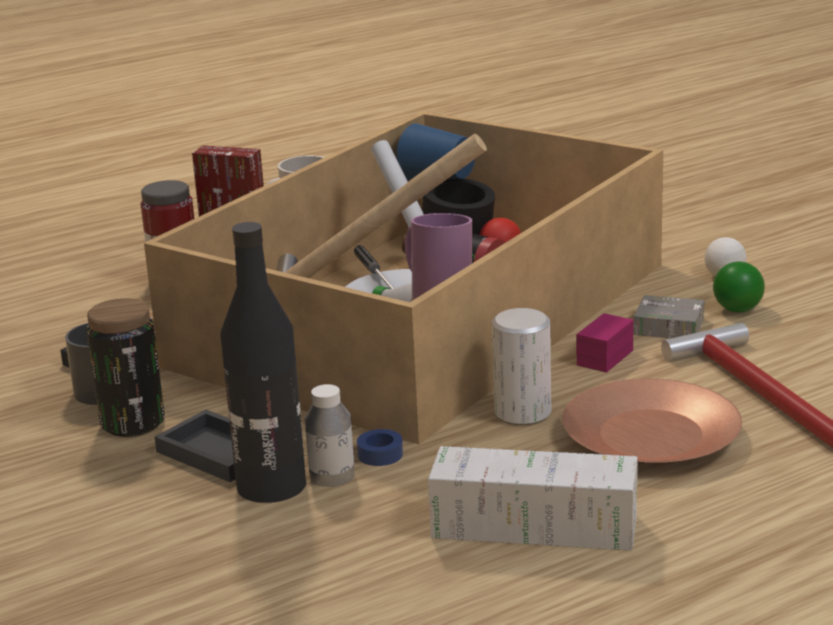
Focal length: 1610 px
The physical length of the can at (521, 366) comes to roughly 13 cm.
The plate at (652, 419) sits 184 cm from the camera.
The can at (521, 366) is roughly 7 cm across.
